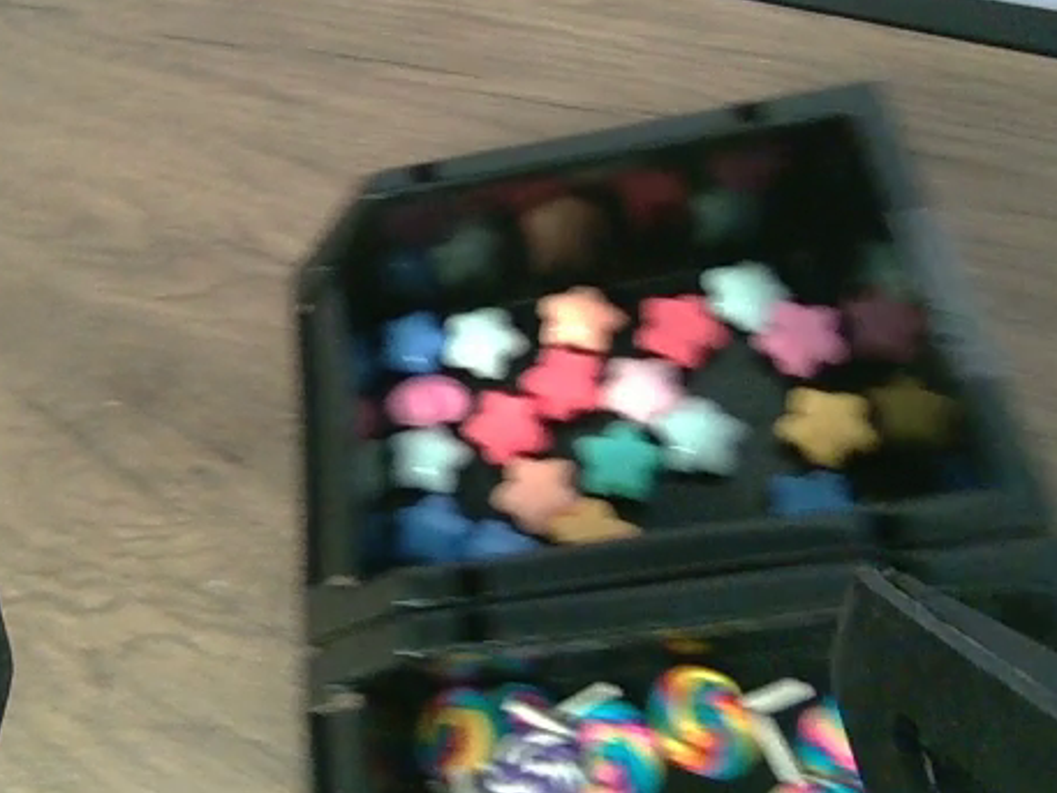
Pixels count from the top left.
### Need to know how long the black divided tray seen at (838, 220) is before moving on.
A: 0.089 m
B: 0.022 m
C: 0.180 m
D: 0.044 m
C

